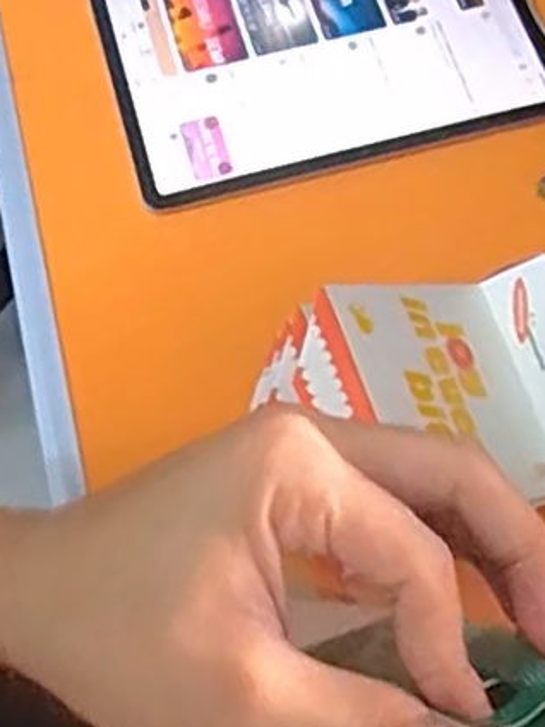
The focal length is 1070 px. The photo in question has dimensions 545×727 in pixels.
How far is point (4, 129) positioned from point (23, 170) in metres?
0.025

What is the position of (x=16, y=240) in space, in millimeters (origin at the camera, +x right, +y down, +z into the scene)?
(-143, -69, 590)

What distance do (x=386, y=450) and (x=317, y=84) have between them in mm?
377

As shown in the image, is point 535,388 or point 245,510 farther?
point 535,388

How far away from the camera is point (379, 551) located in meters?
0.248

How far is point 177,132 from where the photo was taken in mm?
588

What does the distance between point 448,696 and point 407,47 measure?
444 mm

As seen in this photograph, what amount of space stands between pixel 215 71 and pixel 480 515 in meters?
0.405

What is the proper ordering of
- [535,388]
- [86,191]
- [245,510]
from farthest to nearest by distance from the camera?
[86,191]
[535,388]
[245,510]

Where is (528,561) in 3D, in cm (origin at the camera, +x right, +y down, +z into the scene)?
(6.1, 4.7, 26.3)

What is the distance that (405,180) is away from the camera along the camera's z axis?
61.1cm

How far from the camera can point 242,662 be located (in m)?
0.241

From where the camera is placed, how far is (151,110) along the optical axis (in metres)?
0.596

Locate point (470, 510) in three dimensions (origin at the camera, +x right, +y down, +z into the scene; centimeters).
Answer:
(4.8, 3.5, 26.7)

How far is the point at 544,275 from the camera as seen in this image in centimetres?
49.2

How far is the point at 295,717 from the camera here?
0.240 meters

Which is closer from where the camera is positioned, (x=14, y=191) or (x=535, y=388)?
(x=535, y=388)

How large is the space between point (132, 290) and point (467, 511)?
1.223ft

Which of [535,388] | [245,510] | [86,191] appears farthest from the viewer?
[86,191]

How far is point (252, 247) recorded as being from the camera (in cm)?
61.9

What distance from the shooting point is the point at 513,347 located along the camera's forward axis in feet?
1.663

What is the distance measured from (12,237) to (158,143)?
9.7cm
